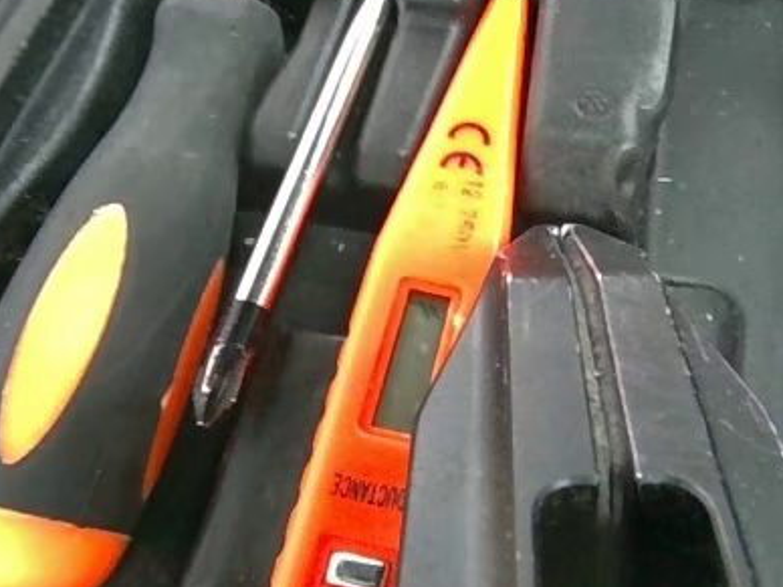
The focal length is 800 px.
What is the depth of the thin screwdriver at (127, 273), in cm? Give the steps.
Physical size ≈ 2.3 cm
Edge pixels: (34, 237), (215, 308)
Apparent size = √((215 - 34)² + (308 - 237)²) = 194 px
Depth = focal length × physical size / apparent size = 800 × 2.3 / 194 = 9.5 cm
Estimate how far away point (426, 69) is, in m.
0.115
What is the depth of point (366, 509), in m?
0.087
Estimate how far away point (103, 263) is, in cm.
9.5
